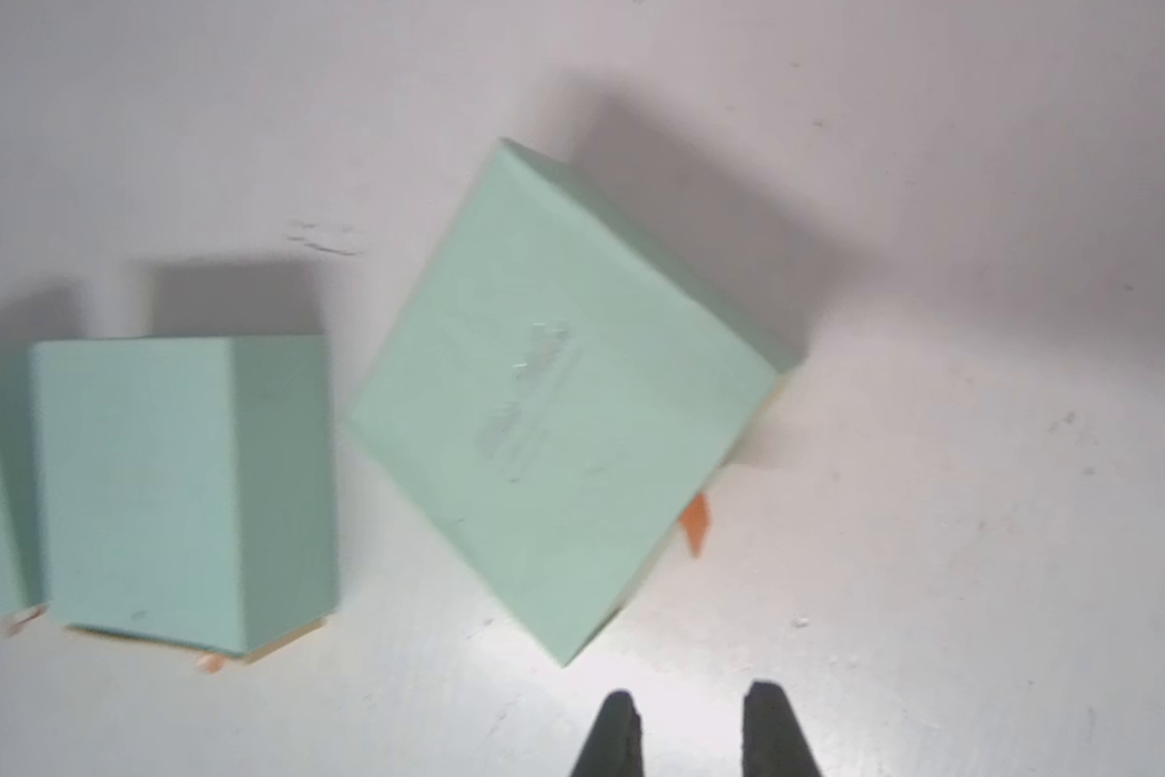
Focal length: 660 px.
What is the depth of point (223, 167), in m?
0.24
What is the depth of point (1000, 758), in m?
0.17
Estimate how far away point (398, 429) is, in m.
0.18
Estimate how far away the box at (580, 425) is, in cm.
16.6
